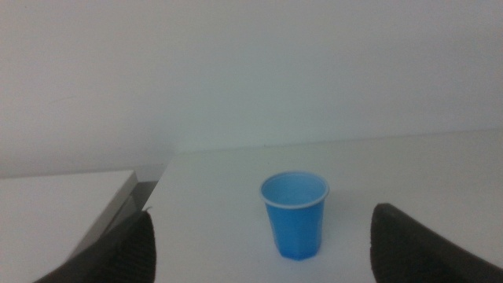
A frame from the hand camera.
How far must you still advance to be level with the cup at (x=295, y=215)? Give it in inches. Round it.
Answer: Roughly 7 in
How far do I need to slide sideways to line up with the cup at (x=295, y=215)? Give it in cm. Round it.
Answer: Right 4 cm
